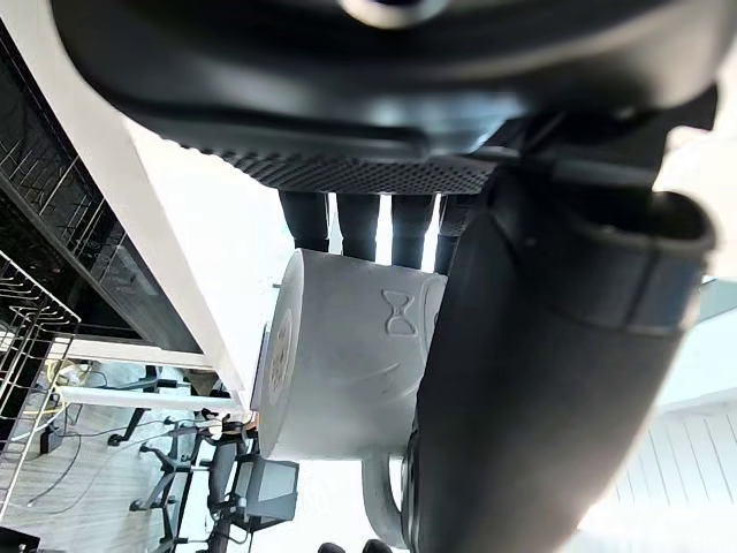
> is the spot at column 51, row 283 more distant from the lens than the cup at column 346, row 369
A: Yes
B: No
A: Yes
> What's the distance from my viewpoint to the spot at column 544, row 430?
A: 0.127 m
B: 0.081 m
C: 0.199 m
D: 0.051 m
D: 0.051 m
> Looking at this photo, is the spot at column 355, row 198 or the spot at column 530, row 179 farther from where the picture was taken?
A: the spot at column 530, row 179
B: the spot at column 355, row 198
B: the spot at column 355, row 198
> How much more remote from the camera is the spot at column 9, row 240 than the spot at column 462, row 384?
A: 0.507 m
B: 0.320 m
C: 0.202 m
D: 0.127 m
B: 0.320 m
